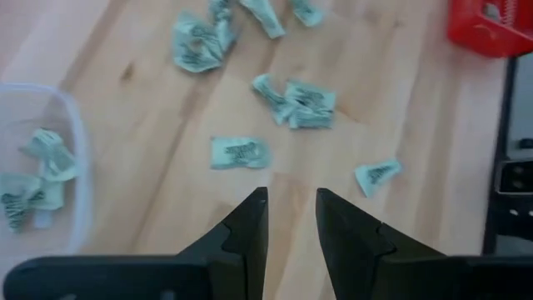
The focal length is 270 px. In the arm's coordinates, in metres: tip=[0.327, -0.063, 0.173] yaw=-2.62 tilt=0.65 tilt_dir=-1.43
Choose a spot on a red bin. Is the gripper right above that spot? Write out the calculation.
Red bin: pixel (489, 23)
Where the gripper would land: (232, 211)
Gap right in the image ≈ 0.294 m
Gap up in the image ≈ 0.224 m
Image right, in the arm's axes = (cos(yaw), sin(yaw)) = (cos(-2.62), sin(-2.62)) = (-0.867, -0.498)
Image up, in the arm's axes = (-sin(yaw), cos(yaw)) = (0.498, -0.867)
Move = gap right × image right + gap up × image up = 0.294 × (-0.867, -0.498) + 0.224 × (0.498, -0.867) = (-0.143, -0.341) m
New position = tip + move = (0.327, -0.063) + (-0.143, -0.341) = (0.184, -0.404) m
Distance to move = √((-0.143)² + (-0.341)²) = 0.370 m
Lined up (within 0.02 m)? 0.370 ≥ 0.02, so no
